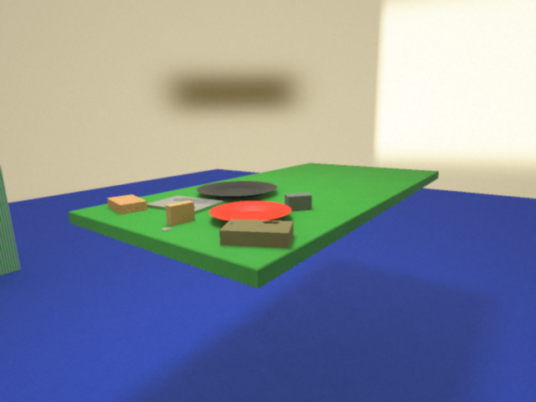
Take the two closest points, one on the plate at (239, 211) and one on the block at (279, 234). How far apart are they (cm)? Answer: 1.0 centimetres.
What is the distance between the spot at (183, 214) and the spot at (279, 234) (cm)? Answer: 23.6 centimetres.
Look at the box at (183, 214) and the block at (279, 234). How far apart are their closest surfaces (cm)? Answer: 11.6 centimetres.
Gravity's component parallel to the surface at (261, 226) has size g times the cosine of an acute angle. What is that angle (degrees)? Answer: 88°.
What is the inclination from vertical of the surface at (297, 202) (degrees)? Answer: 0°.
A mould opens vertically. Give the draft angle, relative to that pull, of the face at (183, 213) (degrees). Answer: 0°.
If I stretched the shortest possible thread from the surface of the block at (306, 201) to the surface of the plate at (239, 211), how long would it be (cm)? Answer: 1.2 centimetres.
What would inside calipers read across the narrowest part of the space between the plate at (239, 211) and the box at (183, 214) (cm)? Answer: 3.0 centimetres.
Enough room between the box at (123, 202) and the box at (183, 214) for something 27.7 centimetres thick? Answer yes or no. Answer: No.
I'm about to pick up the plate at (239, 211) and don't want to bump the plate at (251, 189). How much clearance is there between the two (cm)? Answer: 6.7 centimetres.
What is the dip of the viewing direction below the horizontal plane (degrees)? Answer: 13°.
